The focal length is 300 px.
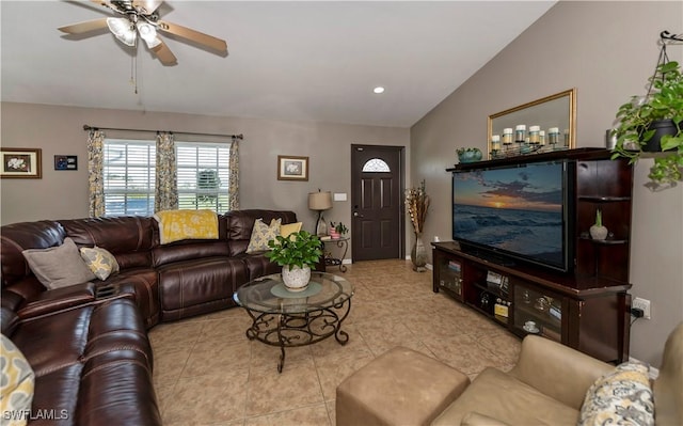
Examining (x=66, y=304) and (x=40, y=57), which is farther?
(x=40, y=57)

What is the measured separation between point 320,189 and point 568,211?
3623 millimetres

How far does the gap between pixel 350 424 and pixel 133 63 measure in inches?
160

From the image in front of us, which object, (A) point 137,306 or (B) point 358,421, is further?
(A) point 137,306

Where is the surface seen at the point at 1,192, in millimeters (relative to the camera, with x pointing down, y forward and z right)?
(-258, 3873, -4325)

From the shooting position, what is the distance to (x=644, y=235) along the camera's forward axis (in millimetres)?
2225

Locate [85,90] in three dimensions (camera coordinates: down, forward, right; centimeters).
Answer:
(-152, 376, -316)

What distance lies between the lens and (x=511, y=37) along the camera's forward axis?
10.8ft

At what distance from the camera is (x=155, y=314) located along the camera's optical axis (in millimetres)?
2893

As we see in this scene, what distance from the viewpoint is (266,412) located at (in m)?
1.80

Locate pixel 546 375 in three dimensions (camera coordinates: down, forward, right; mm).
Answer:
(730, 1370, 925)

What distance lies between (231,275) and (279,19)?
8.53 ft

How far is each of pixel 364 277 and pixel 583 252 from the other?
2809 mm

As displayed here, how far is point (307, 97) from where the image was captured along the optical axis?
14.3 ft

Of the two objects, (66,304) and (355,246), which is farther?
(355,246)

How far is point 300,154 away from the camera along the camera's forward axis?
512 cm

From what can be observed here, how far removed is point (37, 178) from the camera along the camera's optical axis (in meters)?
4.01

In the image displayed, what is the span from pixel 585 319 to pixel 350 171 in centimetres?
392

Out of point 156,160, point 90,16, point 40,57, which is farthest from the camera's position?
point 156,160

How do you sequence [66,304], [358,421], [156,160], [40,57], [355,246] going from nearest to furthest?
[358,421], [66,304], [40,57], [156,160], [355,246]

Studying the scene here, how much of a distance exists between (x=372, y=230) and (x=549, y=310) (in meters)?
3.42

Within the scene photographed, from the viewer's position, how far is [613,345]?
221 cm

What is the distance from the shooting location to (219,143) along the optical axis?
4703 mm
